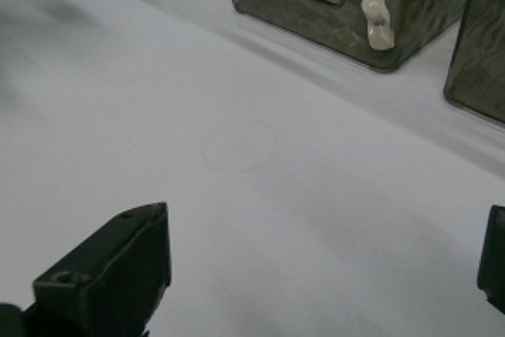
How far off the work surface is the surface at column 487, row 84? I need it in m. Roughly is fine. 0.02 m
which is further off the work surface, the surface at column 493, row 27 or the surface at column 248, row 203 The surface at column 493, row 27
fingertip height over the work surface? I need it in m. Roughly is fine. 0.04 m
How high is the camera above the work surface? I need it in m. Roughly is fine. 0.14 m
